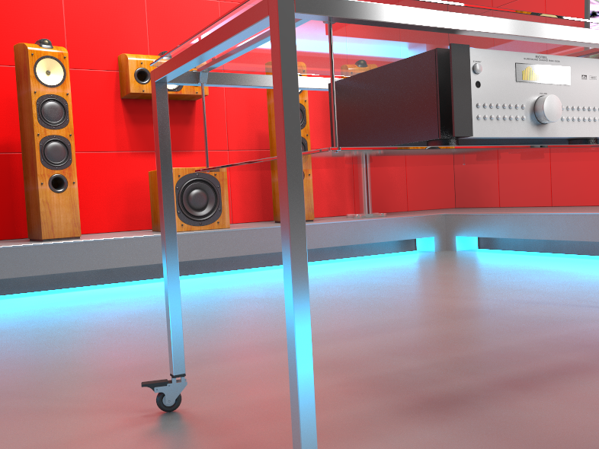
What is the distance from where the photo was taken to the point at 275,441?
1.15 meters

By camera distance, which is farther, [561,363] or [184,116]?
[184,116]

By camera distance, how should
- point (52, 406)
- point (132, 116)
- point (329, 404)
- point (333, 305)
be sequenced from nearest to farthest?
point (329, 404) < point (52, 406) < point (333, 305) < point (132, 116)

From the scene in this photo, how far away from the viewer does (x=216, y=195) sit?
391 centimetres

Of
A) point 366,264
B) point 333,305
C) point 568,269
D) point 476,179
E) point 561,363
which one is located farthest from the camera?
point 476,179

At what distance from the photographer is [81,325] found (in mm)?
2410

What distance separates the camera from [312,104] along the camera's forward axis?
4.91 m

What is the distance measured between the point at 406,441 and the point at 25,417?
775mm

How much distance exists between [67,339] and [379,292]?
124 centimetres

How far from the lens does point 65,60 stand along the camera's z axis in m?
3.59

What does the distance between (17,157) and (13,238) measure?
47 centimetres

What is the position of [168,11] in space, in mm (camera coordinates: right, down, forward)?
(-840, -1371, 4399)

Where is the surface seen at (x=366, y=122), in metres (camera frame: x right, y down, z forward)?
(0.12, -0.19, 1.24)

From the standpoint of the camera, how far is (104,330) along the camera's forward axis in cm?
228

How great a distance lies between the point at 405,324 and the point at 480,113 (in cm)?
113

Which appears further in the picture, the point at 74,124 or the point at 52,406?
the point at 74,124

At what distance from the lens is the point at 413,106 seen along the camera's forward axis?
1117 mm

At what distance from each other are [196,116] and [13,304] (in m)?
1.91

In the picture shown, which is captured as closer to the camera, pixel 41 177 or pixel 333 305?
pixel 333 305

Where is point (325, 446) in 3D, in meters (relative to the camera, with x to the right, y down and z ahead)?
(0.04, 0.37, 1.12)

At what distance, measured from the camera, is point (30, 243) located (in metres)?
3.37

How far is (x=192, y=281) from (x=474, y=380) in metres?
2.28

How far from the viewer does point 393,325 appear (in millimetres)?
2091
